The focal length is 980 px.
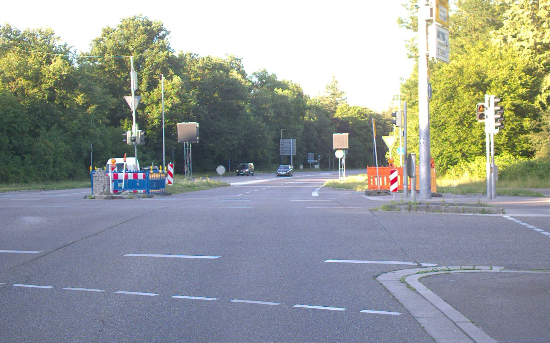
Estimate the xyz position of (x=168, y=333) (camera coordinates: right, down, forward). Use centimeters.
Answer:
(-87, 138, 820)

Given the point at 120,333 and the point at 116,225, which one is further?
the point at 116,225

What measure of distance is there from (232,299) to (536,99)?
52.6m

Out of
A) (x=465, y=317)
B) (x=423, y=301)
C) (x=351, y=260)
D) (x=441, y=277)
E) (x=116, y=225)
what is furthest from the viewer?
(x=116, y=225)

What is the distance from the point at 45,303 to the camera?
9.98 meters

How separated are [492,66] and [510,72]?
205cm

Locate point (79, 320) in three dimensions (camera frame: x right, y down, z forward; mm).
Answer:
(-1778, 1391, 9005)

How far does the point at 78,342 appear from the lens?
7861 mm

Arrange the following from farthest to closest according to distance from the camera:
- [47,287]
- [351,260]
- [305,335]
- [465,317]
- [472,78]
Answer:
[472,78]
[351,260]
[47,287]
[465,317]
[305,335]

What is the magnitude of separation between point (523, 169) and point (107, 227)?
1407 inches

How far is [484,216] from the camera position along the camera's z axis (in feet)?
70.6

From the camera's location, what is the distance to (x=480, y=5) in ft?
250

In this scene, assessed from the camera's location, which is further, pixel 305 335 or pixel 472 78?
pixel 472 78

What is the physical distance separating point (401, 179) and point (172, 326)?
2533 centimetres

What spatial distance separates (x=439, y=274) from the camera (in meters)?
12.2

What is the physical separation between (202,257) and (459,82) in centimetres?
5022

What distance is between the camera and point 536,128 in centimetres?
5957

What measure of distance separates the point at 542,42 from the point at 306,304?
56866mm

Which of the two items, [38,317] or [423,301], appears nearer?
[38,317]

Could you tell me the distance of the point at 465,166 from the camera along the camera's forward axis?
58.8 meters

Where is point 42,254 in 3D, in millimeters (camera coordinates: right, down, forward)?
(-3494, 1305, 14884)

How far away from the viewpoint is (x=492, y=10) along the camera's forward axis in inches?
2991

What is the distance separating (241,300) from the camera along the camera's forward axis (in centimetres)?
998
